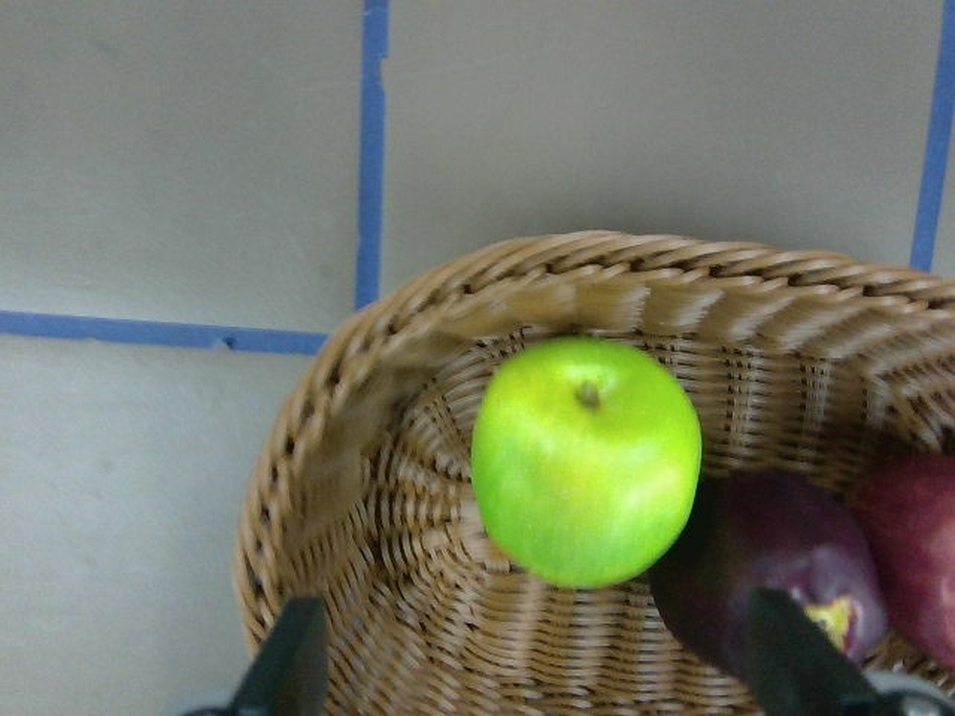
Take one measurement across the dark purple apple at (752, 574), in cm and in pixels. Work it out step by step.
Physical size ≈ 7.8 cm
Opposite edges: (650, 588), (870, 558)
Apparent size = √((870 − 650)² + (588 − 558)²) = 222 px
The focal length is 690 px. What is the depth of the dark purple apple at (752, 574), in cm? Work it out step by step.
Distance from the camera = focal length × physical size / apparent size = 690 × 7.8 / 222 = 24.2 cm
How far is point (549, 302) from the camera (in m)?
0.25
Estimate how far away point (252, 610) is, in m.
0.24
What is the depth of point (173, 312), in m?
0.29
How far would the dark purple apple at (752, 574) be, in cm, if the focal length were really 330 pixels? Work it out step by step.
Distance from the camera = focal length × physical size / apparent size = 330 × 7.8 / 222 = 11.6 cm
